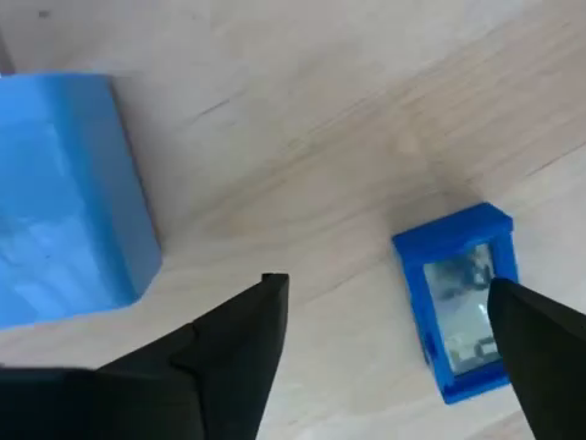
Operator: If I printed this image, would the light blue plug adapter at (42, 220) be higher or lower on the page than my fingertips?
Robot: higher
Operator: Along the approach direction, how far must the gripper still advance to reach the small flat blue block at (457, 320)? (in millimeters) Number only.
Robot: 21
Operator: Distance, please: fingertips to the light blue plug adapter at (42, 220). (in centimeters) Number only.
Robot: 8.3
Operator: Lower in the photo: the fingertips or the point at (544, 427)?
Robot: the point at (544, 427)
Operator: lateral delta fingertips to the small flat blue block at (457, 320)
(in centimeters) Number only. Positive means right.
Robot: 2.7
